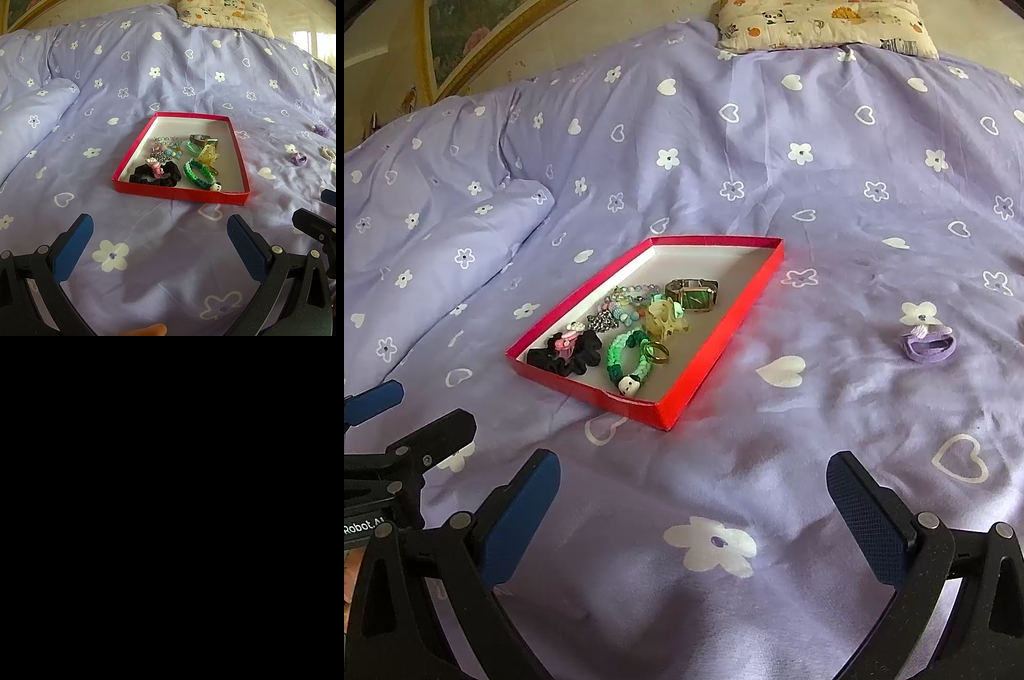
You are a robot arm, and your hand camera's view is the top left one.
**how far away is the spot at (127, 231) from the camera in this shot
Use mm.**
192

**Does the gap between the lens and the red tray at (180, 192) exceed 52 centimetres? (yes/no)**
no

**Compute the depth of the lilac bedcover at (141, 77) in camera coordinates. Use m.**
0.504

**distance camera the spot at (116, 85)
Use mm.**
528

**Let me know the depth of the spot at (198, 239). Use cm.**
17.8

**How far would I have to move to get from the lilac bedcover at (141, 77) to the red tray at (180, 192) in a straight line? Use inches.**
18.5

